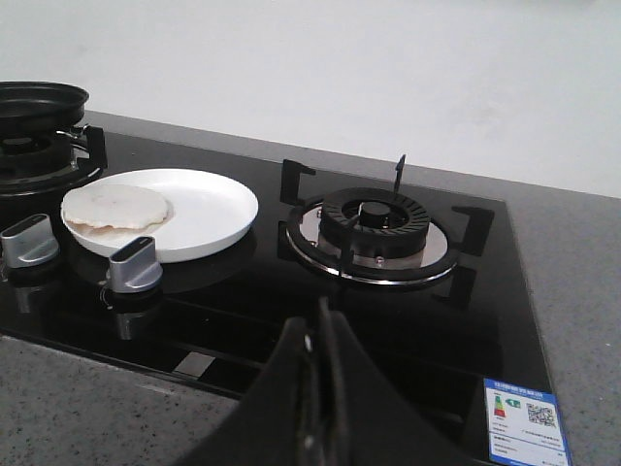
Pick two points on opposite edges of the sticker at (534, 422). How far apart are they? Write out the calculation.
Actual size ≈ 4.8 cm
Opposite edges: (486, 422), (561, 422)
Apparent size = 561 - 486 = 75 px
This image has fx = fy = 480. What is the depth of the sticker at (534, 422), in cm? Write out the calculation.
Distance from the camera = focal length × actual size / apparent size = 480 × 4.8 / 75 = 30.7 cm
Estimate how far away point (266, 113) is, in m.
0.76
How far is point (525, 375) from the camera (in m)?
0.34
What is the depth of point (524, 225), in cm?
57.6
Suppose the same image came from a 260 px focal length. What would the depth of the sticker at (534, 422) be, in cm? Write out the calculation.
Distance from the camera = focal length × actual size / apparent size = 260 × 4.8 / 75 = 16.6 cm
